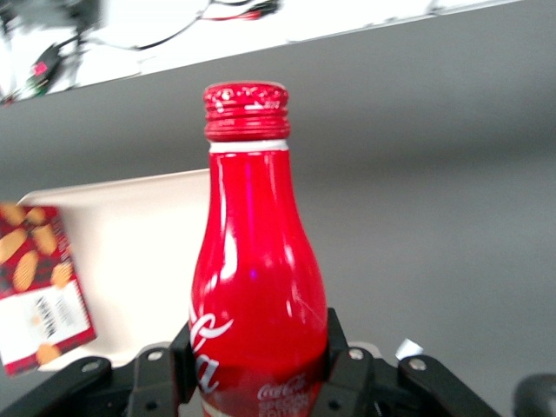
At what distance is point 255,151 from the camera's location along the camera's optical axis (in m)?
0.114

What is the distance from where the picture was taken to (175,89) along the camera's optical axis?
492 millimetres

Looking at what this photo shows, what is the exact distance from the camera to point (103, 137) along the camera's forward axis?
506 mm

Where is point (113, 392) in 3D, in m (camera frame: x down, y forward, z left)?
(0.053, 0.096, 0.049)

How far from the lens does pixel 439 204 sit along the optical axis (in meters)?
0.434

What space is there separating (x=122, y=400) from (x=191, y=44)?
52.0 centimetres

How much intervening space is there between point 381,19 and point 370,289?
37.0 centimetres

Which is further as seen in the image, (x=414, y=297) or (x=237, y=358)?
(x=414, y=297)

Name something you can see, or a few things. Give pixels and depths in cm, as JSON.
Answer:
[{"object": "bottle", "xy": [256, 278], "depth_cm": 11.4}]

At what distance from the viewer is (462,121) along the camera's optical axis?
43.3 centimetres

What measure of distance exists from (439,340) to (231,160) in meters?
0.426

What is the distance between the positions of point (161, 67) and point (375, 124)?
12.94 inches

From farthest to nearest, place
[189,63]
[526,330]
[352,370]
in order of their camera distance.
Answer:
[189,63] > [526,330] > [352,370]

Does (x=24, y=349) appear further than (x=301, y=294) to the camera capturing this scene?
Yes

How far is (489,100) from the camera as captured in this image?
42.9 cm

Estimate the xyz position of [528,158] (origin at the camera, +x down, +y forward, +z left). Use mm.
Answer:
(-64, 420, -312)

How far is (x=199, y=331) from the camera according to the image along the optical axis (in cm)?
11.9

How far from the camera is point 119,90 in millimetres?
504
